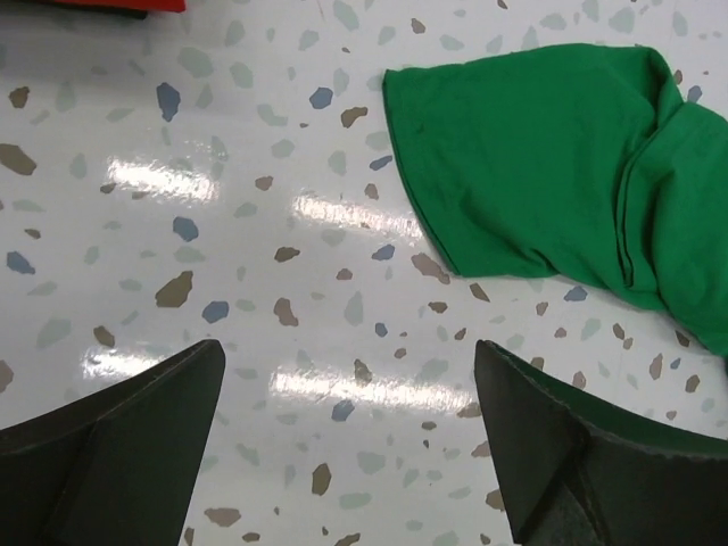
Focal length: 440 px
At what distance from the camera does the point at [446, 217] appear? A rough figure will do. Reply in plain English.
The point at [446, 217] is at a depth of 29 cm.
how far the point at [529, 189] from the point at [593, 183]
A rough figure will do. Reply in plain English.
The direct distance between the point at [529, 189] and the point at [593, 183] works out to 5 cm.
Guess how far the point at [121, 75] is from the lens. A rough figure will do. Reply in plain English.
The estimated depth of the point at [121, 75] from the camera is 25 cm.
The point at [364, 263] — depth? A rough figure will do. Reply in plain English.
The distance from the camera to the point at [364, 263] is 28 cm.
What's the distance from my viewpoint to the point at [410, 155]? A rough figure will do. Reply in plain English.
Seen from the camera, the point at [410, 155] lies at a depth of 29 cm.
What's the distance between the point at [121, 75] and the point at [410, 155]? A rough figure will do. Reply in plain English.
Measured in 3D, the distance from the point at [121, 75] to the point at [410, 155] is 17 cm.
